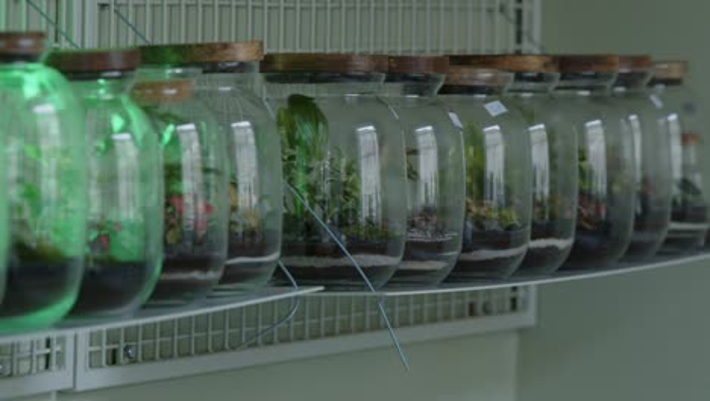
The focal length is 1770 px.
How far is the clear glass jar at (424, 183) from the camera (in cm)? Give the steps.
Opposite edges: (420, 55), (430, 285)
Real span ≈ 29.2 cm
Apparent span = √((430 - 420)² + (285 - 55)²) = 230 px
Depth = focal length · real span / apparent span = 1770 · 29.2 / 230 = 224.7 cm
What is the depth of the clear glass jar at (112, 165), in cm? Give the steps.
Opposite edges: (99, 49), (122, 313)
Real span ≈ 27.2 cm
Apparent span = √((122 - 99)² + (313 - 49)²) = 265 px
Depth = focal length · real span / apparent span = 1770 · 27.2 / 265 = 181.7 cm
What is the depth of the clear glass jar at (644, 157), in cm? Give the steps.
Opposite edges: (636, 54), (651, 257)
Real span ≈ 30.1 cm
Apparent span = √((651 - 636)² + (257 - 54)²) = 204 px
Depth = focal length · real span / apparent span = 1770 · 30.1 / 204 = 261.2 cm
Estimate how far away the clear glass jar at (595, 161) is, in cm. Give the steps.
Opposite edges: (591, 54), (600, 267)
Real span ≈ 30.3 cm
Apparent span = √((600 - 591)² + (267 - 54)²) = 213 px
Depth = focal length · real span / apparent span = 1770 · 30.3 / 213 = 251.8 cm
